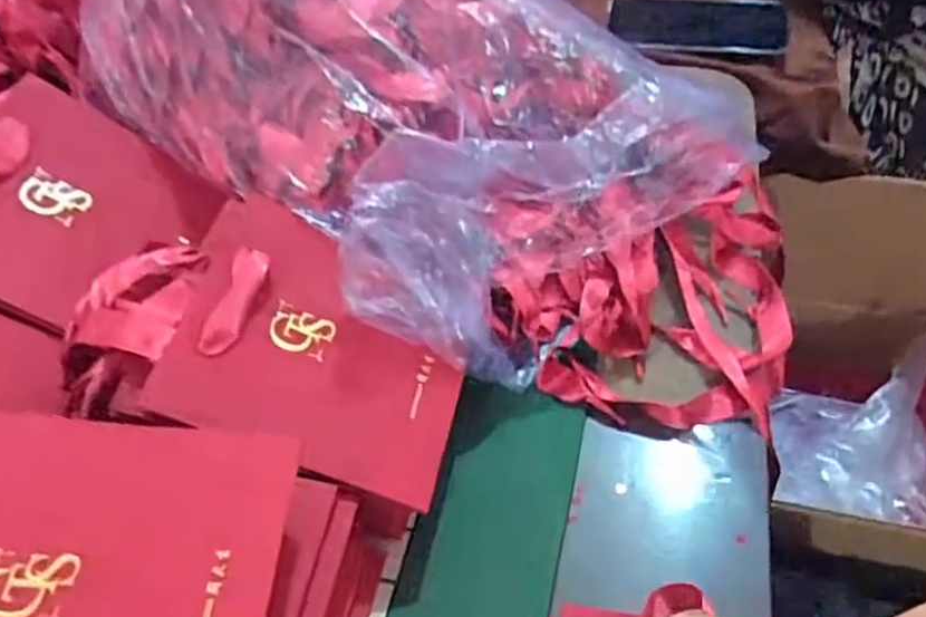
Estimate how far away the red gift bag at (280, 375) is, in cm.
40.7
